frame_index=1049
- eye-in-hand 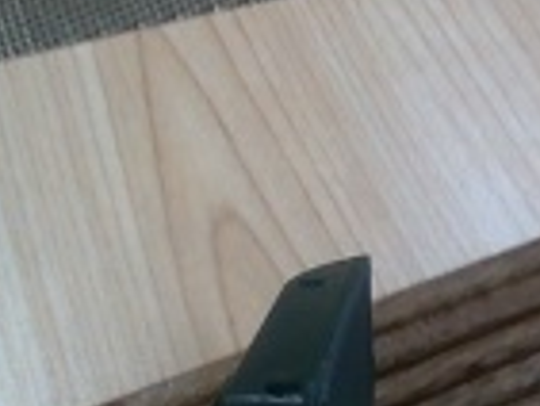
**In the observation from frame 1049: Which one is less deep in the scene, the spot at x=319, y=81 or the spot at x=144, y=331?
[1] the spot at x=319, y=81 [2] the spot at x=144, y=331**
2

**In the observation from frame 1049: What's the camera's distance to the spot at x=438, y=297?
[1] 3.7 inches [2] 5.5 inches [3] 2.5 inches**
2

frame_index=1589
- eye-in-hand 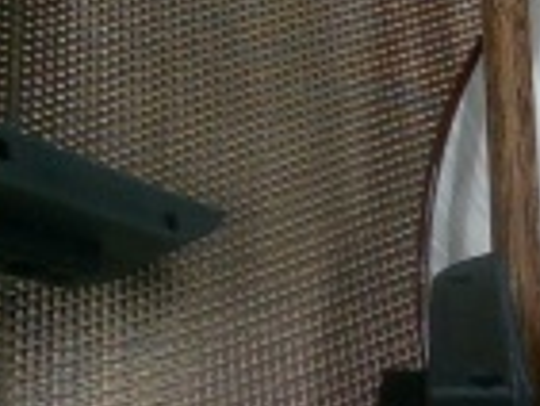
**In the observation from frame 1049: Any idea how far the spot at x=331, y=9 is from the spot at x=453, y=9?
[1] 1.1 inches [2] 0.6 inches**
1

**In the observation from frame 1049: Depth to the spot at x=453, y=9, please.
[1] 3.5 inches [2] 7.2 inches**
2

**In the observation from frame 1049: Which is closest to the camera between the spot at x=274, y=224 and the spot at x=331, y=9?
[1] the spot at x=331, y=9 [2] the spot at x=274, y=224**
2

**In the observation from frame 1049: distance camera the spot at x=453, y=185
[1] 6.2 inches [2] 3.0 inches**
1

